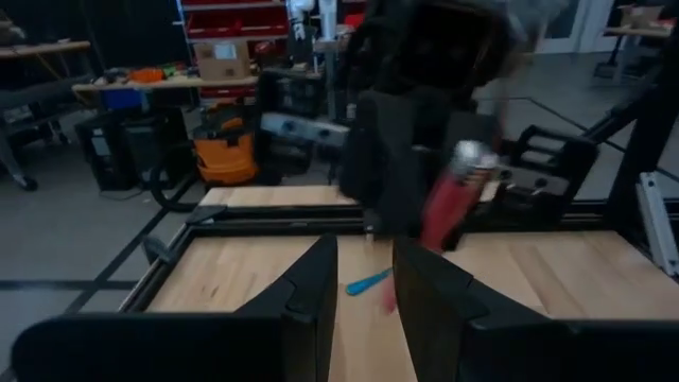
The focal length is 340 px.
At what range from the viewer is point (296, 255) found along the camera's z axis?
0.55 metres

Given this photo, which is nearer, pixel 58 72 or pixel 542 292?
pixel 542 292

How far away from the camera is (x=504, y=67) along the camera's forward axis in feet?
0.63

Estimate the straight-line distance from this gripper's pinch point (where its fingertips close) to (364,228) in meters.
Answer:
0.47

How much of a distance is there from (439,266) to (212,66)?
8.682 feet

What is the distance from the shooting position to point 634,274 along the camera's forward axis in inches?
18.99

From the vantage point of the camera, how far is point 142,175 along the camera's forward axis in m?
2.59

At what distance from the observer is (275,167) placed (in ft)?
0.68

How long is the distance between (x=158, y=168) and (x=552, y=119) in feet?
12.19

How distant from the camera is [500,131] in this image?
17.2 cm

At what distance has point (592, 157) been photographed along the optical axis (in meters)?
0.18

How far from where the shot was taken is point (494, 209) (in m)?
0.21

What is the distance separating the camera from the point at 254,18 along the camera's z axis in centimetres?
344.8

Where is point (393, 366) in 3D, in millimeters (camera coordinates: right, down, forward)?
(56, 188, 373)

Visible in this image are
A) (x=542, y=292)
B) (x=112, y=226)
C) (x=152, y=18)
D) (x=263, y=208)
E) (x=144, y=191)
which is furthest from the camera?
(x=152, y=18)

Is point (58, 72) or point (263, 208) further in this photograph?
point (58, 72)

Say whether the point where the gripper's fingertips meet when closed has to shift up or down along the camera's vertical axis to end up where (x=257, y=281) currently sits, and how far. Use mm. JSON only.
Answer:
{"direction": "down", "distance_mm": 108}

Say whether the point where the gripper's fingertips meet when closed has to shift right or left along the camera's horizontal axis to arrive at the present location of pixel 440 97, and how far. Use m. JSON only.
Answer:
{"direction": "right", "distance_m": 0.045}

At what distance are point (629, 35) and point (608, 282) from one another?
19.207 ft

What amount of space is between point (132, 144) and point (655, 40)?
621.4 centimetres

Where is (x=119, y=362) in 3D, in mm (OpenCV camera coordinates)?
(-24, 18, 36)

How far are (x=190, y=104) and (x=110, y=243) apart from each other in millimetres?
1926

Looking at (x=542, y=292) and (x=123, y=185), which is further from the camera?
(x=123, y=185)

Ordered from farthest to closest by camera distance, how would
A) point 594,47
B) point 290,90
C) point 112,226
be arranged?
point 594,47, point 112,226, point 290,90

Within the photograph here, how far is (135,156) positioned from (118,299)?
4.242 feet

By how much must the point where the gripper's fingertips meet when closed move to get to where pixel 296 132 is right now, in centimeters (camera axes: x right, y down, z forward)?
(-3.6, -5.4, 8.3)

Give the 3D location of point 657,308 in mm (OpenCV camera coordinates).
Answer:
(397, 143, 428)
